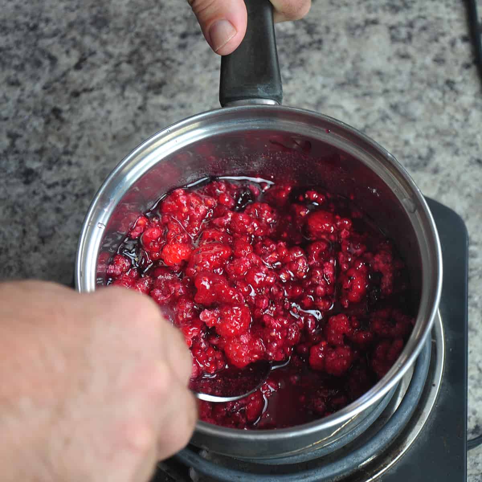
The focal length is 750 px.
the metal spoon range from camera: 32.0 cm
